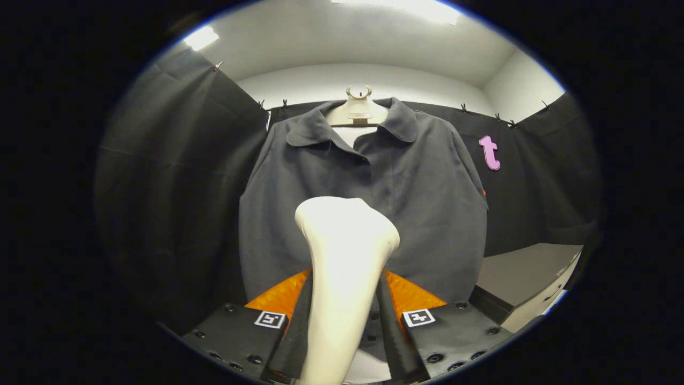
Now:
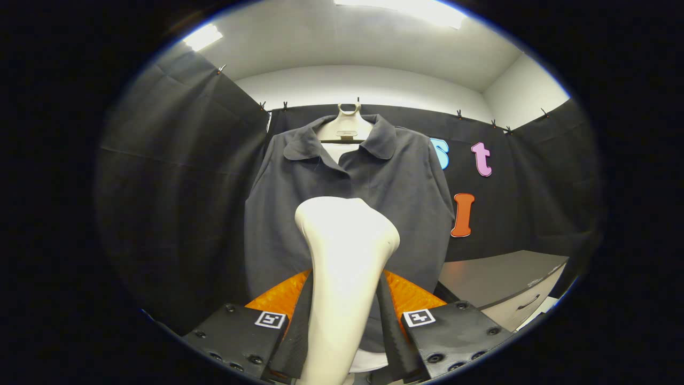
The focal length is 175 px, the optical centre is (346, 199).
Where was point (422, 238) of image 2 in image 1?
[458, 233]
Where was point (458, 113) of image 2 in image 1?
[463, 107]
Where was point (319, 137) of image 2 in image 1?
[328, 121]
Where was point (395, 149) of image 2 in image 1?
[417, 131]
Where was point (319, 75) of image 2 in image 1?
[318, 74]
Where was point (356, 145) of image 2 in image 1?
[372, 128]
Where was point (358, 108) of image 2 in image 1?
[369, 91]
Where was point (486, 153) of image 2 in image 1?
[493, 146]
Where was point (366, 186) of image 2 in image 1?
[389, 174]
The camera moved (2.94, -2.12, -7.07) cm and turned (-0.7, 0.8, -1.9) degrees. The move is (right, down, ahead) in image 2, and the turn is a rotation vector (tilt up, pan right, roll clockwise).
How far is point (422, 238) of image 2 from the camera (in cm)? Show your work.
In image 1: (458, 233)
Lens distortion: too large to triangulate
Depth ≈ 32.5 cm
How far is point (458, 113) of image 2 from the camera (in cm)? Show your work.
In image 1: (463, 107)
Lens distortion: too large to triangulate
Depth ≈ 109.5 cm
